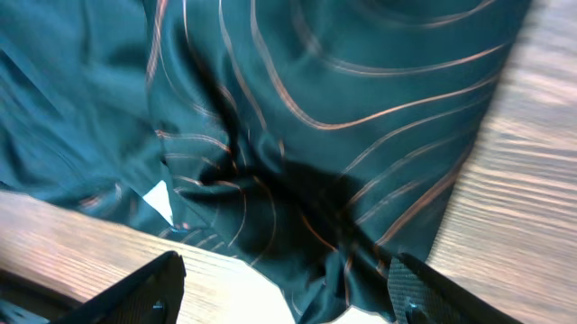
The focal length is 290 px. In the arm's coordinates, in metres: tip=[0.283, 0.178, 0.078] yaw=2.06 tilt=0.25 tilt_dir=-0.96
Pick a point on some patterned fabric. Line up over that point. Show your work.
Patterned fabric: pixel (297, 106)
Where the gripper would land: (322, 159)
Offset right in the image: about -0.014 m
Offset up in the image: about 0.030 m
Image right, in the arm's axes = (cos(yaw), sin(yaw)) = (cos(2.06), sin(2.06)) = (-0.470, 0.883)
Image up, in the arm's axes = (-sin(yaw), cos(yaw)) = (-0.883, -0.470)
Move = offset right * image right + offset up * image up = -0.014 * (-0.470, 0.883) + 0.030 * (-0.883, -0.470) = (-0.020, -0.026) m
Target = tip + move = (0.283, 0.178) + (-0.020, -0.026) = (0.263, 0.152) m
Distance to move = sqrt((-0.020)^2 + (-0.026)^2) = 0.033 m
Lined up before moving (within 0.02 m)? 0.033 >= 0.02, so no
